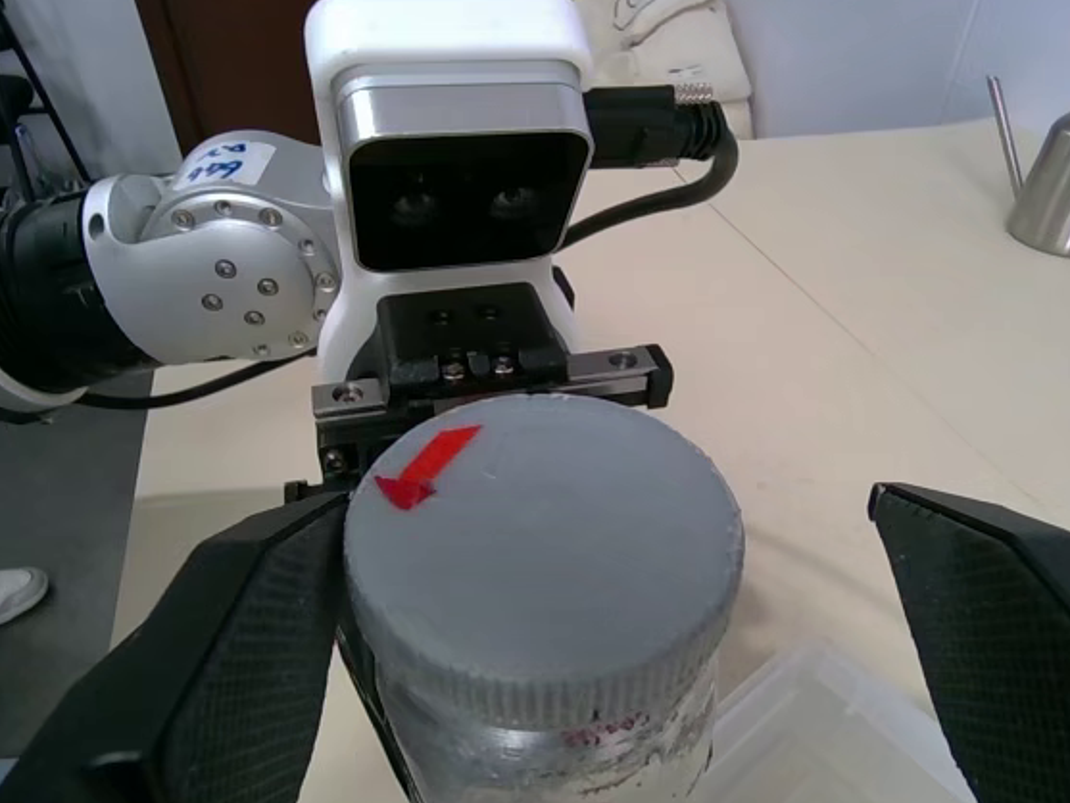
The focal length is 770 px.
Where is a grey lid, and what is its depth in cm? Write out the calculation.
Location: (558, 586)
Opposite edges: (348, 561), (742, 561)
Size in pixels = 742 - 348 = 394 px
Real size: about 4.2 cm
Depth = focal length * real size / size in pixels = 770 * 4.2 / 394 = 8.2 cm
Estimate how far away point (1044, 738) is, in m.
0.068
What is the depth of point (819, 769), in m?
0.253
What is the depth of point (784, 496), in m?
0.354
